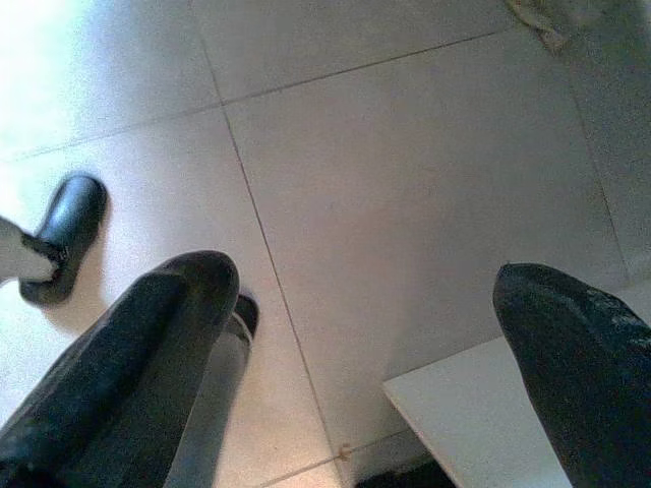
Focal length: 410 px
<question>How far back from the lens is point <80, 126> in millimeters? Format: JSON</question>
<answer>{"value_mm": 587}</answer>
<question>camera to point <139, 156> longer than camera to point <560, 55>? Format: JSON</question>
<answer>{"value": false}</answer>
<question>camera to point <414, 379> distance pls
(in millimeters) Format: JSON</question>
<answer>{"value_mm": 596}</answer>
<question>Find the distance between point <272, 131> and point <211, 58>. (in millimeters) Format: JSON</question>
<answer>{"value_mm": 138}</answer>
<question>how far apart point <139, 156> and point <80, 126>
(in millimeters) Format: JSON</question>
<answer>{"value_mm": 89}</answer>
